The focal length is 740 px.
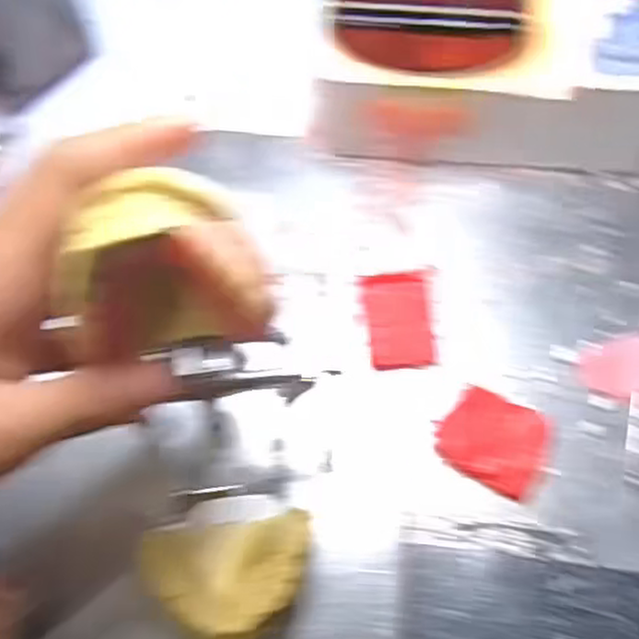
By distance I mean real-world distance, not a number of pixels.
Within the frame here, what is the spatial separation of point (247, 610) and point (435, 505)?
0.106m

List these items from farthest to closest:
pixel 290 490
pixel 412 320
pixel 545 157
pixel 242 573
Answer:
pixel 545 157, pixel 412 320, pixel 290 490, pixel 242 573

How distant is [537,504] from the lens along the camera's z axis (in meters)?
0.331

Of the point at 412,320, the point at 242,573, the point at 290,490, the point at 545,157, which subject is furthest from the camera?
the point at 545,157

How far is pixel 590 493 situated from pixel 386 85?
23.3 centimetres

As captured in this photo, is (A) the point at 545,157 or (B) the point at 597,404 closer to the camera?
(B) the point at 597,404

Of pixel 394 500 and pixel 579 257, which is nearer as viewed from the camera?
pixel 394 500

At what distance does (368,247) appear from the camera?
41.6 centimetres

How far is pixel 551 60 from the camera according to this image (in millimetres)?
404

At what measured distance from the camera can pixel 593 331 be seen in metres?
0.380

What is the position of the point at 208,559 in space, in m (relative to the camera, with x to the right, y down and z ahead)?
(-0.046, 0.101, 0.300)

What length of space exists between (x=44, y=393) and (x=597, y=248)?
0.301 metres

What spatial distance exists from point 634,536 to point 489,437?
8.0 cm

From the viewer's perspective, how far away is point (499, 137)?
426 mm

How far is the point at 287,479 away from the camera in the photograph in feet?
1.122

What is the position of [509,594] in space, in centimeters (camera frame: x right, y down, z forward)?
(6.4, 9.1, 23.0)

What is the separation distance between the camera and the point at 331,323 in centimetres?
38.0

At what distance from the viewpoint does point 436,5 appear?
1.433 ft

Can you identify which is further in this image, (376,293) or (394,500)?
(376,293)

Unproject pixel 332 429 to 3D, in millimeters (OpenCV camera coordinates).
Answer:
(7, 55, 355)

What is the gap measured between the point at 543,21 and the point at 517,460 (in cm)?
22.8

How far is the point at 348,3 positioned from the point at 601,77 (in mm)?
137

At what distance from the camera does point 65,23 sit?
0.469 meters
